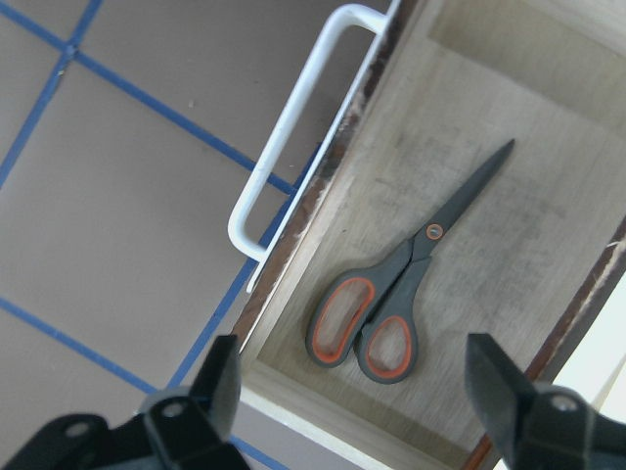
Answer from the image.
What tool-frame translation puts the tip on the blade at <426, 239> (m)? Answer: 0.06 to the right, 0.00 up, 0.15 forward
Is the scissors at <368, 301> less than 0.37 metres from the gripper's fingertips? Answer: yes
